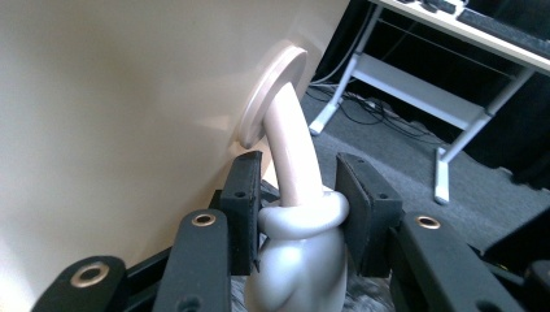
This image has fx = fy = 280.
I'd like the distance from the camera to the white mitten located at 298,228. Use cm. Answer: about 8.2 cm
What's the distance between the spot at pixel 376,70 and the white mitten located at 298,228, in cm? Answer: about 170.3 cm
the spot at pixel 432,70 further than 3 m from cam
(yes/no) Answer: no
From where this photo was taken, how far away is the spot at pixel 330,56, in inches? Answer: about 72.0 in
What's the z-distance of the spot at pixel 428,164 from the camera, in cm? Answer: about 165.5 cm
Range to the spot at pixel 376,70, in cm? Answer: about 160.3 cm
